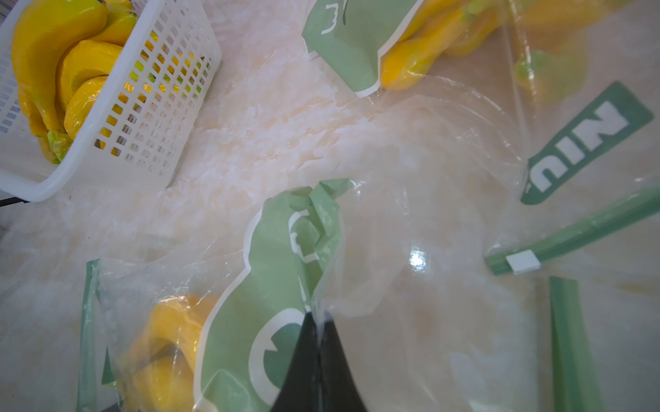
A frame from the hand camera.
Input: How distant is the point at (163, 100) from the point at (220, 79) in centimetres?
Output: 8.8 cm or so.
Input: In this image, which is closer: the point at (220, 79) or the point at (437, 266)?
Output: I'd say the point at (437, 266).
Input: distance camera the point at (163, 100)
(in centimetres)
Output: I'd say 23.6 cm.
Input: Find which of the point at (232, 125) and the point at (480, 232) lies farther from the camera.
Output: The point at (232, 125) is the more distant one.
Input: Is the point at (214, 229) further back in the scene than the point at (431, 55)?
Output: Yep
